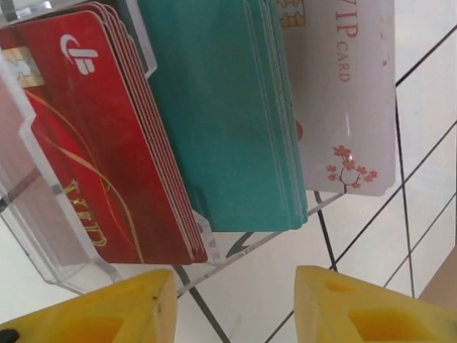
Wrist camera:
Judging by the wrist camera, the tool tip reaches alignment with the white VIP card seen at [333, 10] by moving up.
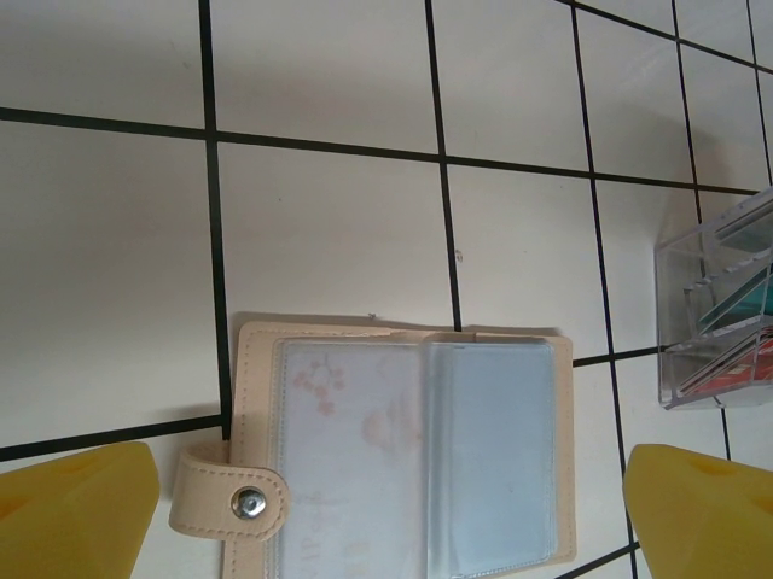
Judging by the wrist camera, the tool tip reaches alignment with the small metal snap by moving down.
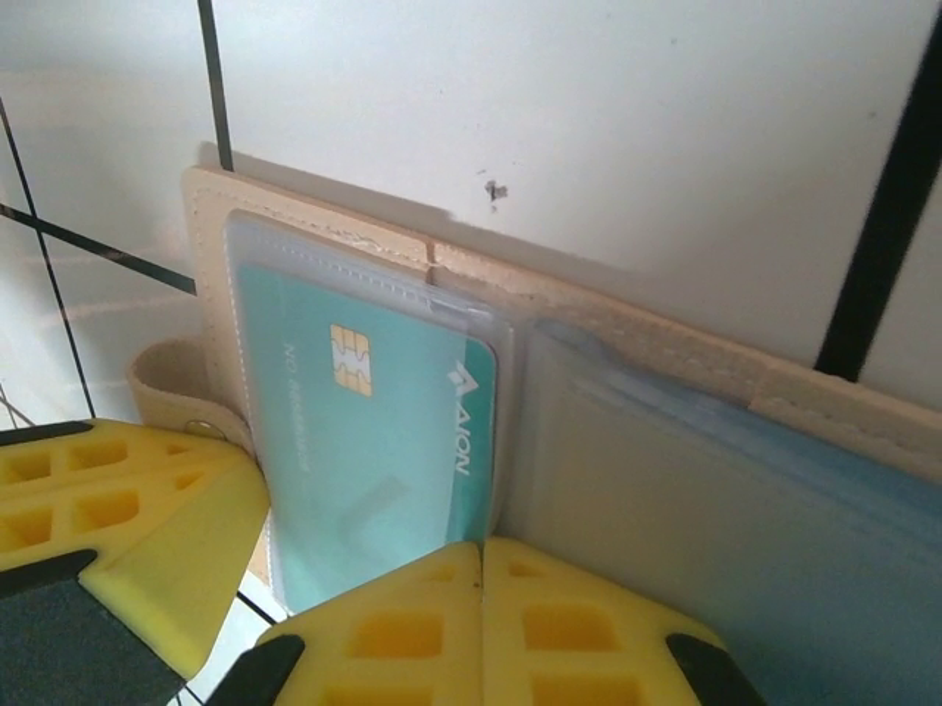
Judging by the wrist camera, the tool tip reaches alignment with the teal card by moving up.
